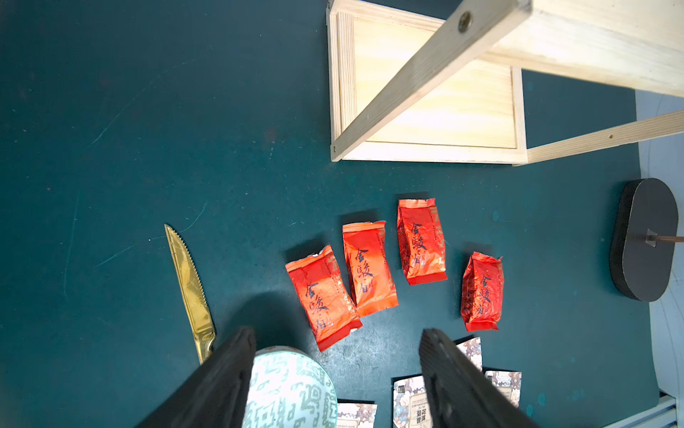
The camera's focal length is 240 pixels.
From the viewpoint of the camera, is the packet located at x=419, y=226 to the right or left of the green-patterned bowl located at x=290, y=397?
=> right
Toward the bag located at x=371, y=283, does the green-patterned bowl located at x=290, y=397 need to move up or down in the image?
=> up
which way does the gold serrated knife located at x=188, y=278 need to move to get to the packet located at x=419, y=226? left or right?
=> right
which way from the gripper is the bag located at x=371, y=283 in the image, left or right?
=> right
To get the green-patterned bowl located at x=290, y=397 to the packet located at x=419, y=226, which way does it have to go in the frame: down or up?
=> up
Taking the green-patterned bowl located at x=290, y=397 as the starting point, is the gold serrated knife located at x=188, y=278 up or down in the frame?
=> up
